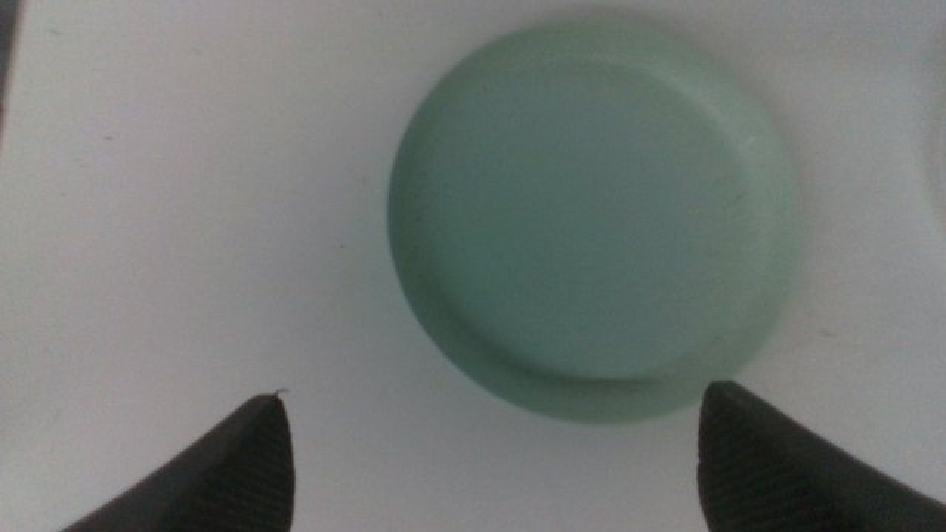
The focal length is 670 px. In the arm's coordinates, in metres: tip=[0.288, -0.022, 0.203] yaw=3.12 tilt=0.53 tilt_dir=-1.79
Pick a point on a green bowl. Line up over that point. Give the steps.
Green bowl: at (593, 207)
Going straight down, the gripper lands at: (439, 399)
Error right in the image: about 0.077 m
Error up in the image: about 0.090 m
Image right, in the arm's axes = (cos(yaw), sin(yaw)) = (cos(3.12), sin(3.12)) = (-1.000, 0.022)
Image up, in the arm's axes = (-sin(yaw), cos(yaw)) = (-0.022, -1.000)
Move = error right * image right + error up * image up = 0.077 * (-1.000, 0.022) + 0.090 * (-0.022, -1.000) = (-0.079, -0.088) m
Goal = tip + move = (0.288, -0.022) + (-0.079, -0.088) = (0.209, -0.110) m
Distance to move = sqrt((-0.079)^2 + (-0.088)^2) = 0.118 m
Lined up to begin with (within 0.02 m)? 0.118 >= 0.02, so no
